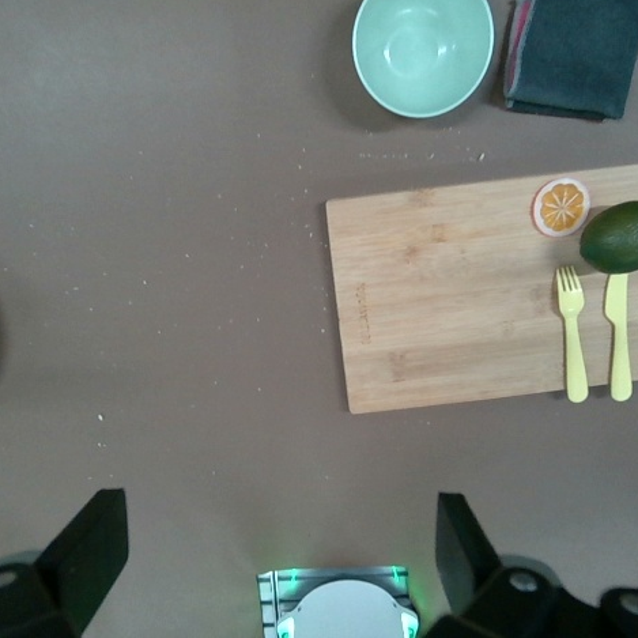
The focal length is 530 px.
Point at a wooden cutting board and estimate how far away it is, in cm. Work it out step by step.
Location: (444, 270)
Endpoints: (489, 181), (514, 394)
Apparent size = √((514 - 489)² + (394 - 181)²) = 214 px
Actual size ≈ 23.6 cm
Distance from the camera = focal length · actual size / apparent size = 530 · 23.6 / 214 = 58.4 cm
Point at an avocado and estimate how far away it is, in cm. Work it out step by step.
Location: (631, 233)
Endpoints: (629, 202), (629, 271)
Apparent size = 271 - 202 = 69 px
Actual size ≈ 6.4 cm
Distance from the camera = focal length · actual size / apparent size = 530 · 6.4 / 69 = 49.2 cm
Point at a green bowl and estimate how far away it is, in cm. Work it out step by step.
Location: (422, 38)
Endpoints: (353, 51), (491, 51)
Apparent size = 491 - 353 = 138 px
Actual size ≈ 11.9 cm
Distance from the camera = focal length · actual size / apparent size = 530 · 11.9 / 138 = 45.7 cm
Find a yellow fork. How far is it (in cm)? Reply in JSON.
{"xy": [570, 297], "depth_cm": 53.9}
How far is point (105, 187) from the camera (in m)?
0.527
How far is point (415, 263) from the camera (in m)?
0.538
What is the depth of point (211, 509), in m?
0.648
